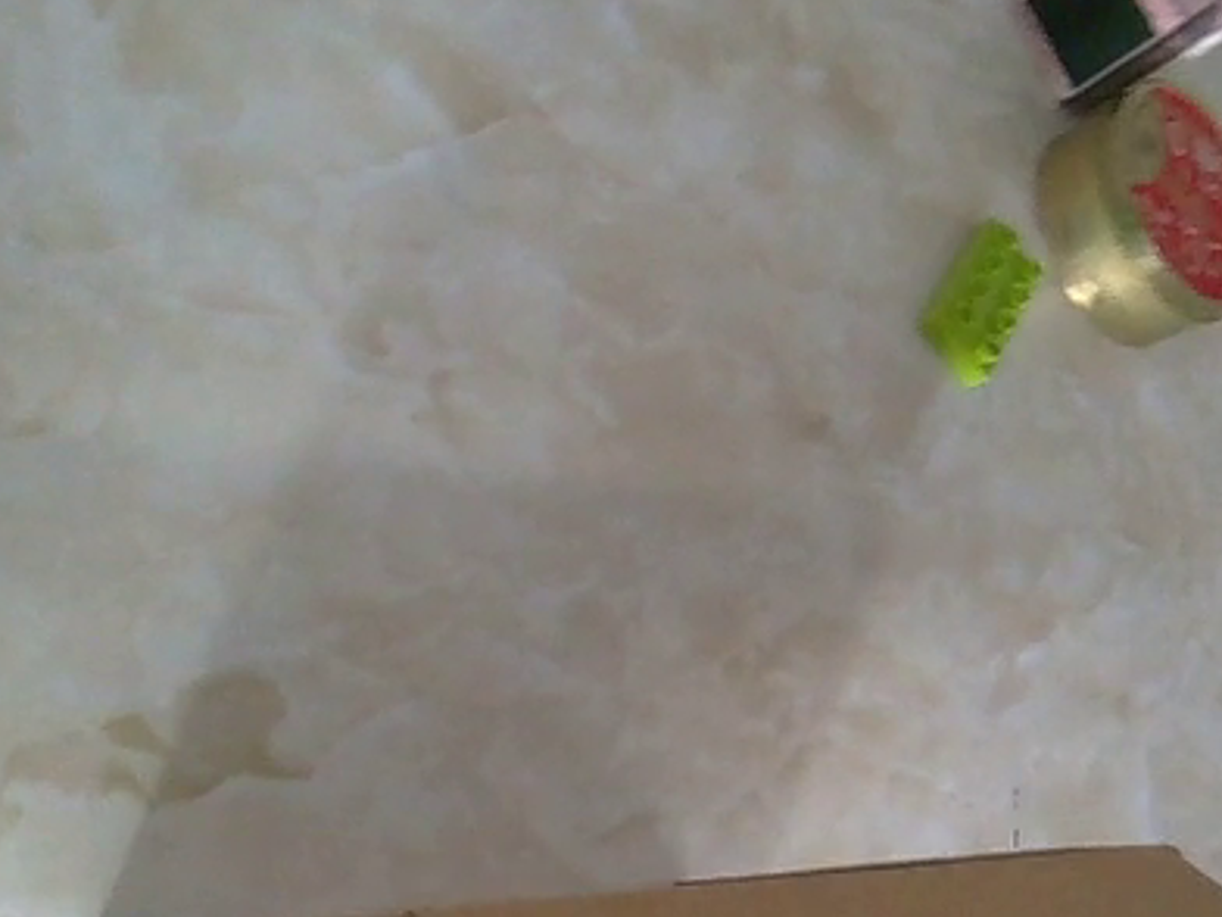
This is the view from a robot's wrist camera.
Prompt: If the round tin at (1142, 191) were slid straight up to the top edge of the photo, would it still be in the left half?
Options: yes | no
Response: no

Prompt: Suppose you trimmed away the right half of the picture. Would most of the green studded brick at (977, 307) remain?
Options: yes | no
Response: no

